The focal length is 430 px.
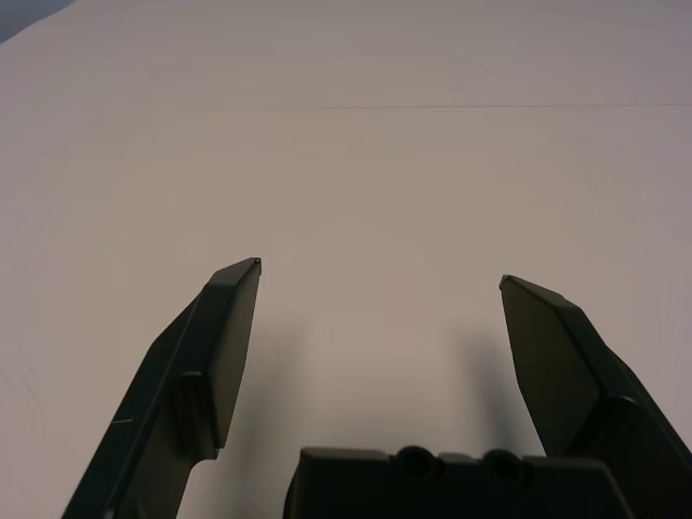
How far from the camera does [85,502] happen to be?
58 mm
